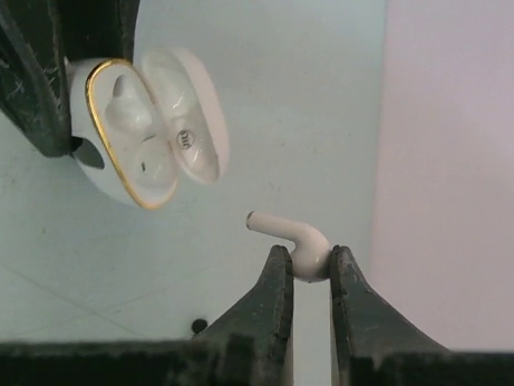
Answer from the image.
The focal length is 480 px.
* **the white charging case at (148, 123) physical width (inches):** 1.8
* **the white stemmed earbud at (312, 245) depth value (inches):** 5.6
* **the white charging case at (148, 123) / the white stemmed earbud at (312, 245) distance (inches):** 2.8
